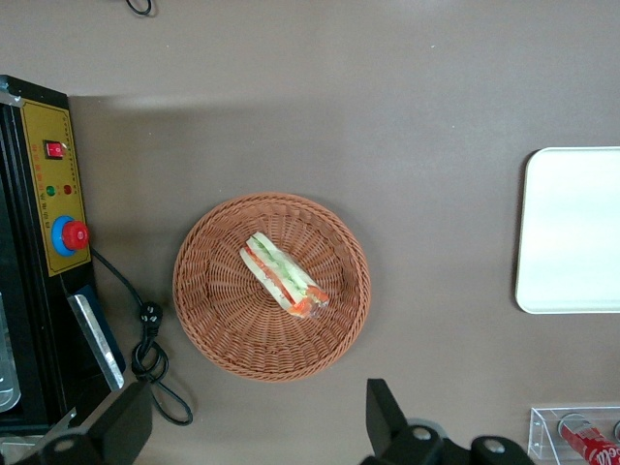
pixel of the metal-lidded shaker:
Not in view.
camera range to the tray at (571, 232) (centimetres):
59.1
